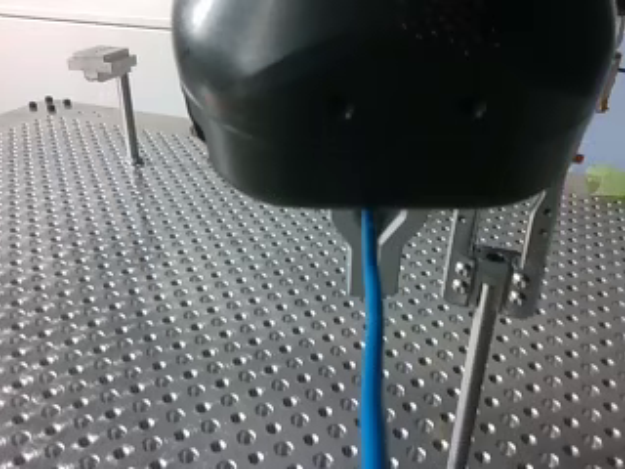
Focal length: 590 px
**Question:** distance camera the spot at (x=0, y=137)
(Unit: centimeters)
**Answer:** ~68.3 cm.

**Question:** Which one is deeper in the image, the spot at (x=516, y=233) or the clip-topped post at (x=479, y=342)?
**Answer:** The spot at (x=516, y=233).

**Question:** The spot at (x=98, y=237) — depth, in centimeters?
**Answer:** ~47.5 cm.

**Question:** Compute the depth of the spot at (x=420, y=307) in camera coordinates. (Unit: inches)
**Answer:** ~15.4 in.

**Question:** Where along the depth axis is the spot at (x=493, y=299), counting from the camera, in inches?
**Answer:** ~8.1 in.

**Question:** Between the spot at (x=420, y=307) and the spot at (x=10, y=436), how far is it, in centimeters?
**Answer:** ~24.6 cm.

